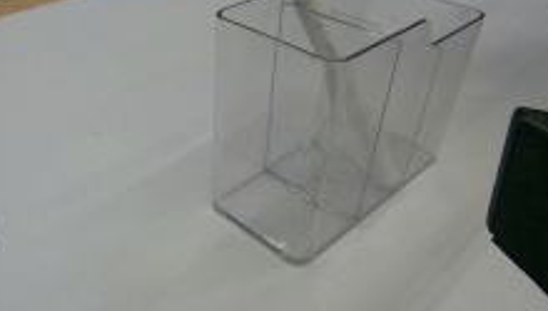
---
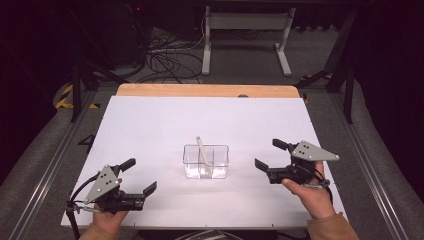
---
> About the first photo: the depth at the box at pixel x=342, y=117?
20.7 cm
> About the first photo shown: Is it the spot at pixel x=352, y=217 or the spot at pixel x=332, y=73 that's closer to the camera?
The spot at pixel x=332, y=73
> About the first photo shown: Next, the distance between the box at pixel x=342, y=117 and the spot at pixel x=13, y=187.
18.1 cm
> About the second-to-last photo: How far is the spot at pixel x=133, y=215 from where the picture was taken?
26.6 cm
